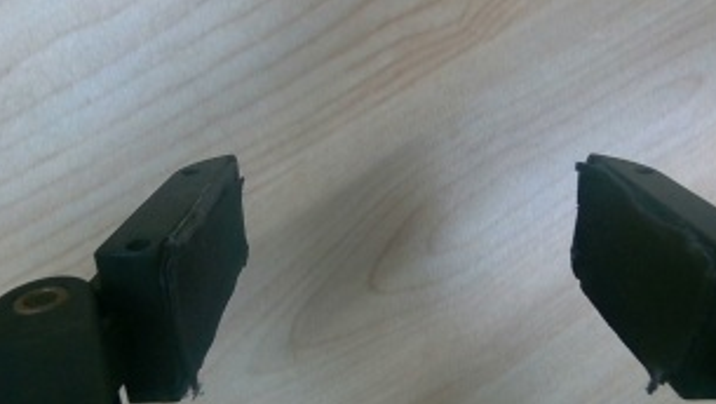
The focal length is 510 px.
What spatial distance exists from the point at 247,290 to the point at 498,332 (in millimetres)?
80

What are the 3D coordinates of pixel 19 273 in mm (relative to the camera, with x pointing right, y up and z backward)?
(-100, -21, -154)

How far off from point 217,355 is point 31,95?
0.095 meters

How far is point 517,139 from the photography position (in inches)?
6.24

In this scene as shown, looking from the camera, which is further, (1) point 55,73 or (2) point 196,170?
(1) point 55,73

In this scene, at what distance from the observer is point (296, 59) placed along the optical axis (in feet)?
0.508

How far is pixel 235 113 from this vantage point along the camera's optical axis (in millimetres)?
155

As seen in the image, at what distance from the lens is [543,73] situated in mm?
158

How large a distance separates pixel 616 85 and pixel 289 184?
108 millimetres

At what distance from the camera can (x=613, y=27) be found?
0.158m

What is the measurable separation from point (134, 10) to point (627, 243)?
5.71 inches

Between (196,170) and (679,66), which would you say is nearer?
(196,170)

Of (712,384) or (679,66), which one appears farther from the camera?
(679,66)

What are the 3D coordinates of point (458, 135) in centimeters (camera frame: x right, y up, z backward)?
(3.2, 2.1, -15.8)

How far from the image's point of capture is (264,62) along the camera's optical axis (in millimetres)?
154

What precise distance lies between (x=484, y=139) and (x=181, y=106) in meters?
0.093

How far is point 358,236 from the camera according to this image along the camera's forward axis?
158 millimetres

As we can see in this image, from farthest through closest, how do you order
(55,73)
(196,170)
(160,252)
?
(55,73) > (196,170) > (160,252)

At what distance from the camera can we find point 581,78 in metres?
0.159

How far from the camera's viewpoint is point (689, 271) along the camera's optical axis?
0.237ft

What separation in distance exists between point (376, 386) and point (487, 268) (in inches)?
2.00

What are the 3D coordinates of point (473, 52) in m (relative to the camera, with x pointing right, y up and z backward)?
(0.036, 0.046, -0.157)

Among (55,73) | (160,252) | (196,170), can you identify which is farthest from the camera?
(55,73)
